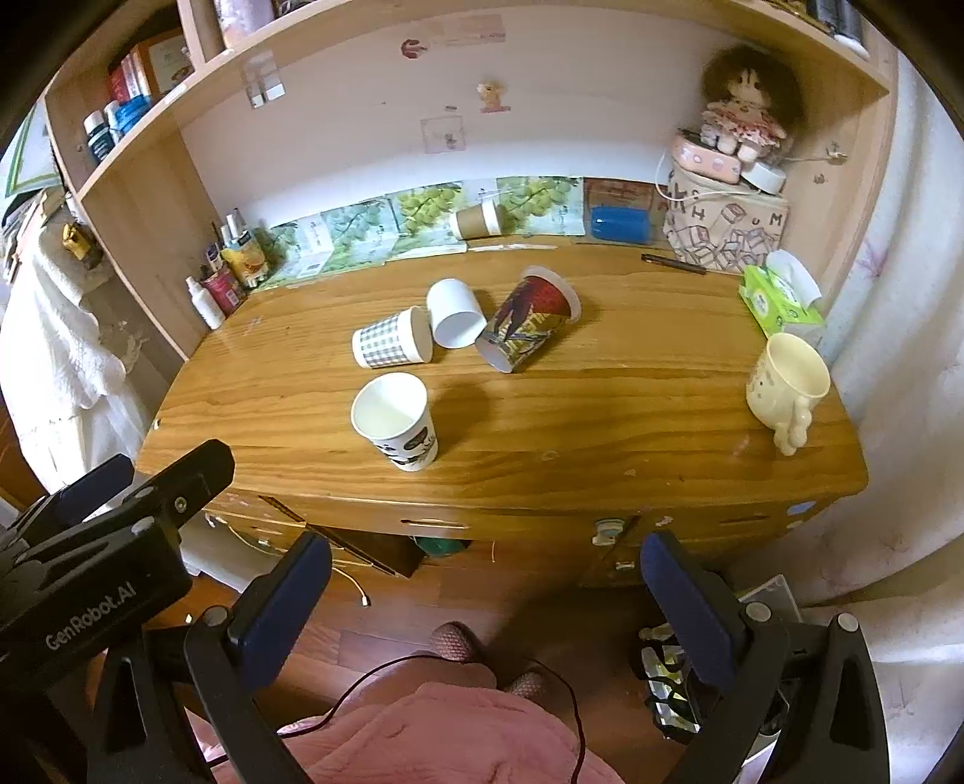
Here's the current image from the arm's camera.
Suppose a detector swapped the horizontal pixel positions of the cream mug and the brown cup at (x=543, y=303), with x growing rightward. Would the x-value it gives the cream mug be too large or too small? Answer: Too small
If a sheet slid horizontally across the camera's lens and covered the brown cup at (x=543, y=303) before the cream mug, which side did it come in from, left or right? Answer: Left
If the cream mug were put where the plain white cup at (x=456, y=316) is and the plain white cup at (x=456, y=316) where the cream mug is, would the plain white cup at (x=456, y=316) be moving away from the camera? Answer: No
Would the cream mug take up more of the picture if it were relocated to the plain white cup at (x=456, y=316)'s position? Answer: No
